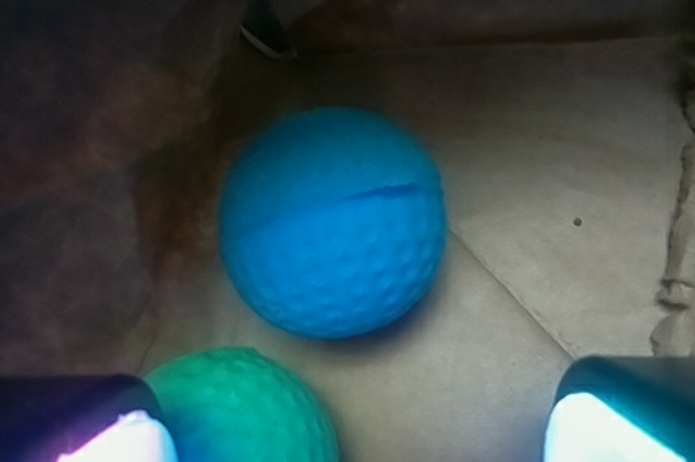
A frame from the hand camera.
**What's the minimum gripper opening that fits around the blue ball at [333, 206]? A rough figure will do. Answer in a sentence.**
The real-world width of the blue ball at [333, 206] is close to 4 centimeters.

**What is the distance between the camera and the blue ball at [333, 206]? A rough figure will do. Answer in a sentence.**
Along the camera's viewing axis, the blue ball at [333, 206] is 8 centimeters out.

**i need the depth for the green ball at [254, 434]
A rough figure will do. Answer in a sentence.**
The green ball at [254, 434] lies at roughly 8 centimeters from the camera.

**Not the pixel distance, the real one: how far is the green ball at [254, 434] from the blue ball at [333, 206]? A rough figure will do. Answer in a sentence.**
As the crow flies, the green ball at [254, 434] to the blue ball at [333, 206] is 4 centimeters.

